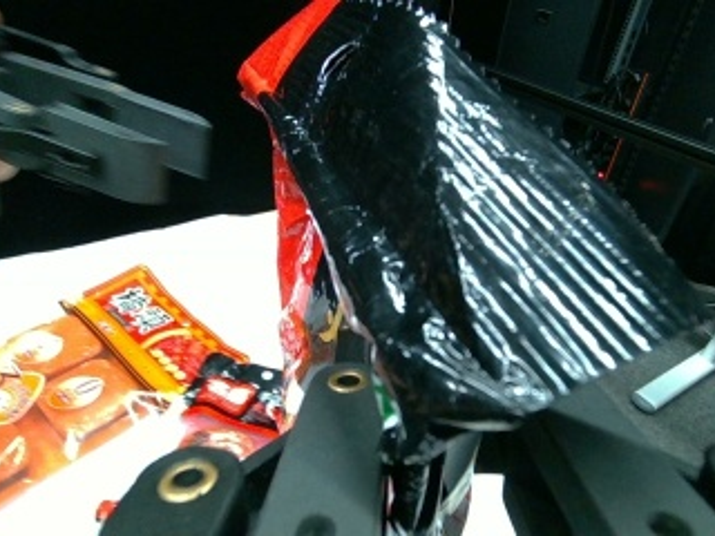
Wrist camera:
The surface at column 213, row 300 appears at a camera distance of 51.8 centimeters.
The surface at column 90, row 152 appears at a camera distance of 17.6 centimeters.
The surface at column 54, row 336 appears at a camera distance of 42.9 centimeters.
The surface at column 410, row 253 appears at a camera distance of 6.8 centimeters.
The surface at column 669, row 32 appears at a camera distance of 158.0 centimeters.
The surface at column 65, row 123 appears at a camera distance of 17.3 centimeters.
